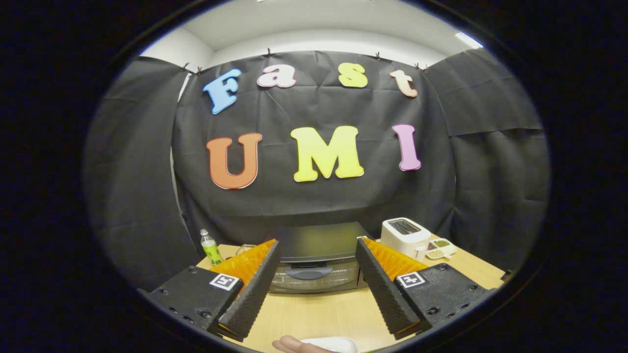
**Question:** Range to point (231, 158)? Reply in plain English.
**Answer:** From the lens, point (231, 158) is about 27.8 in away.

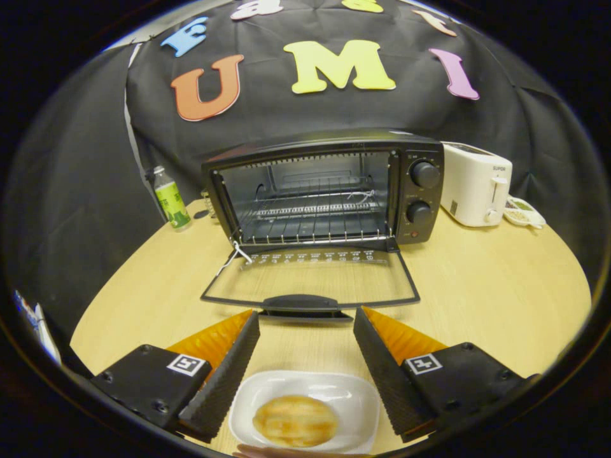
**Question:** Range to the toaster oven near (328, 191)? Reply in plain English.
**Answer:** From the lens, the toaster oven near (328, 191) is about 17.8 in away.

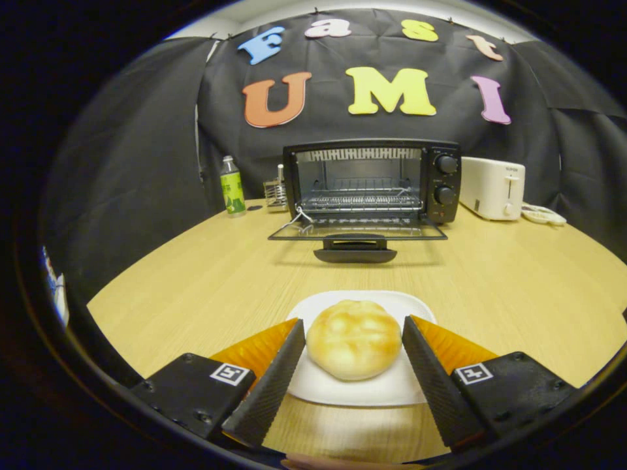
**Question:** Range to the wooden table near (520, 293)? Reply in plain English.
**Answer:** From the lens, the wooden table near (520, 293) is about 6.2 in away.

